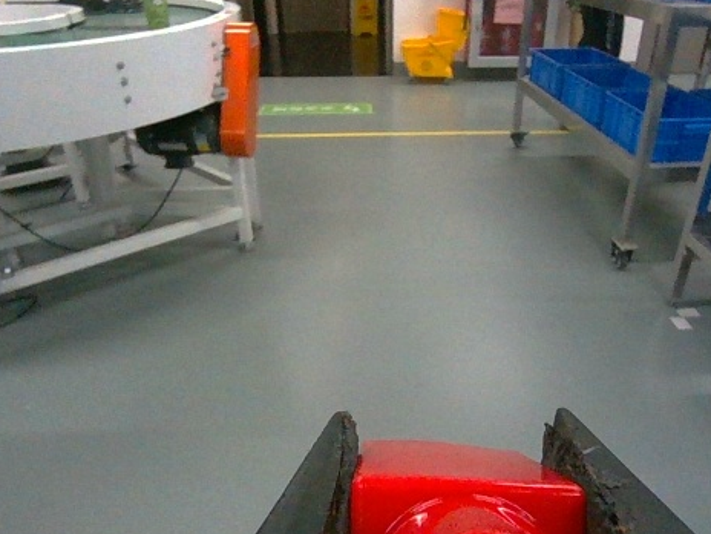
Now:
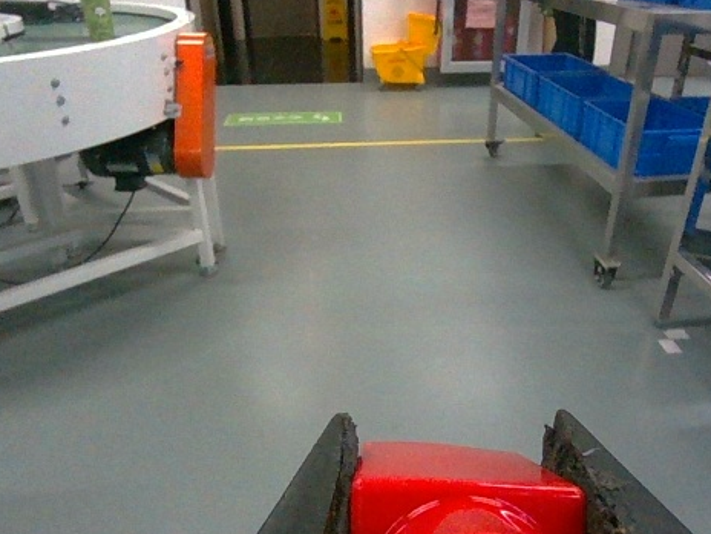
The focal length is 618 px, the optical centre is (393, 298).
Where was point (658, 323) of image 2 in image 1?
[670, 301]
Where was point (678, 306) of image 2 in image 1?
[690, 286]
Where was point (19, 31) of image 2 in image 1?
[81, 20]
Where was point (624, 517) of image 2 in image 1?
on the gripper
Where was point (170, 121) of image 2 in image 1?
[217, 104]
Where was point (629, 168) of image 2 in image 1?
[646, 154]
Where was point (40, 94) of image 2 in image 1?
[107, 75]
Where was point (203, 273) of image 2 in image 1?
[241, 249]
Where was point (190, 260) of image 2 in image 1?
[230, 236]
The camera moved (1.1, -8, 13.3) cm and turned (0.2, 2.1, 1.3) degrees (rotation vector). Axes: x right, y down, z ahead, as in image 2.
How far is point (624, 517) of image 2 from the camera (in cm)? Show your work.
Same point in image 1: it moves with the camera, so can't triangulate
Depth: about 7.4 cm
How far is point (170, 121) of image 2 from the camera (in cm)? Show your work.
Same point in image 1: (217, 104)
Lens distortion: small
Without the rotation = (217, 104) rotated by (-0.2, -2.1, -1.3) degrees = (188, 109)
Disparity in x = 188 - 170 = 18 px
Pixels from centre = 188 - 393 = -205 px
Depth = (focal length * move right - pixels from centre * move ahead) / disparity = (618 * 1.1 - (-205) * 13.3) / 18 = (679.8 - (-2726.5)) / 18 = 3406.3 / 18 = 189.2 cm
